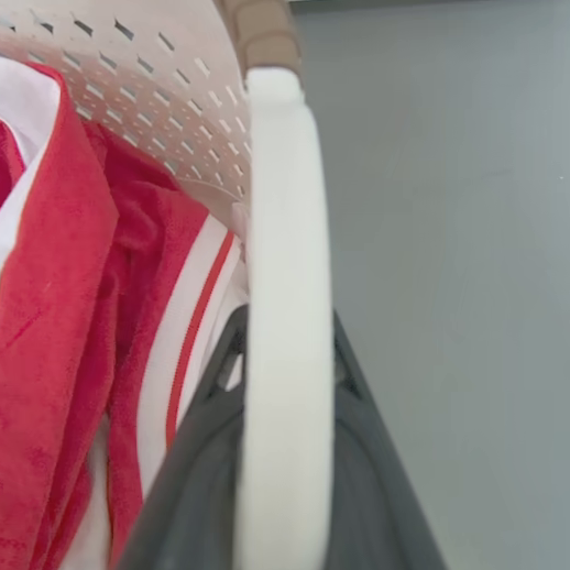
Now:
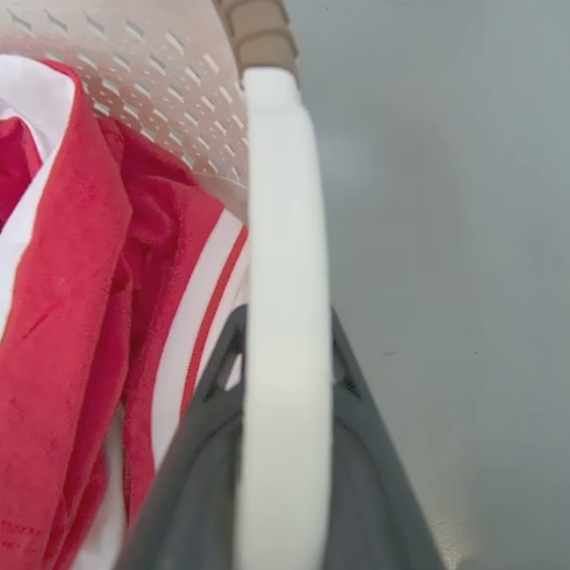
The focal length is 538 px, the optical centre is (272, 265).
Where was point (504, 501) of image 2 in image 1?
out of view
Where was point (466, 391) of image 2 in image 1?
out of view
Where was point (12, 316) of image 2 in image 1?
moved
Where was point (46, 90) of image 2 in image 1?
moved
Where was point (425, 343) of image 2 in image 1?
out of view
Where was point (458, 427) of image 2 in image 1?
out of view
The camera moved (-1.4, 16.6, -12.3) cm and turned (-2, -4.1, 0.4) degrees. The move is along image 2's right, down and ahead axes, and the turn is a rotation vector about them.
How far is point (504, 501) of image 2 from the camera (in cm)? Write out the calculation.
In image 1: out of view, so can't triangulate
Depth by eye ≈ 30.5 cm
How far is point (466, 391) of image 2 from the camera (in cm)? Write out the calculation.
In image 1: out of view, so can't triangulate
Depth by eye ≈ 33.3 cm
